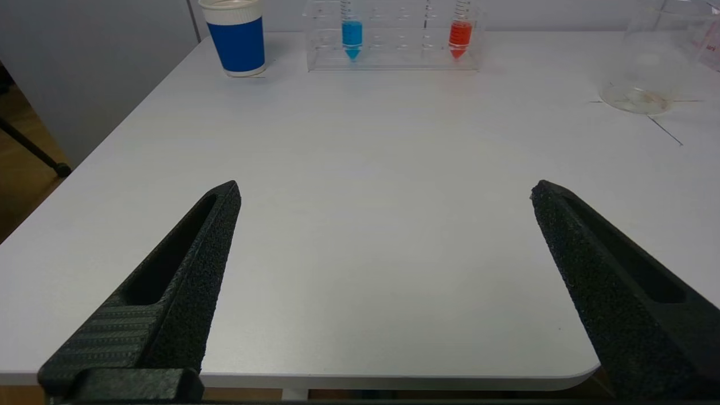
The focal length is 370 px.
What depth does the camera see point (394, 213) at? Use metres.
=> approximately 0.304 m
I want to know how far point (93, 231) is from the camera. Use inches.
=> approximately 11.6 in
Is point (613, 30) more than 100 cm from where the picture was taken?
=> no
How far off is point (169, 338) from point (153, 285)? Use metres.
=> approximately 0.014 m
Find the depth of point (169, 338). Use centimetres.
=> approximately 7.2 cm
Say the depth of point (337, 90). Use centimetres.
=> approximately 47.6 cm
